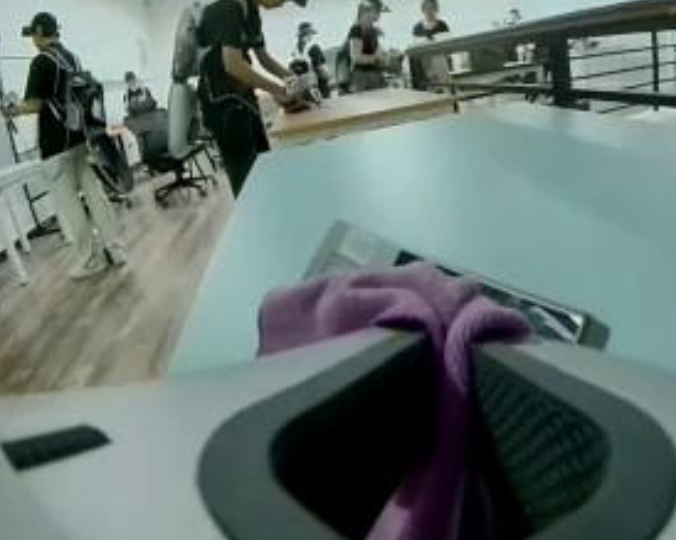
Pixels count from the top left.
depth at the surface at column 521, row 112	858 mm.
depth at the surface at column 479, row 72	2346 mm.
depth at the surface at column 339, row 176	686 mm.
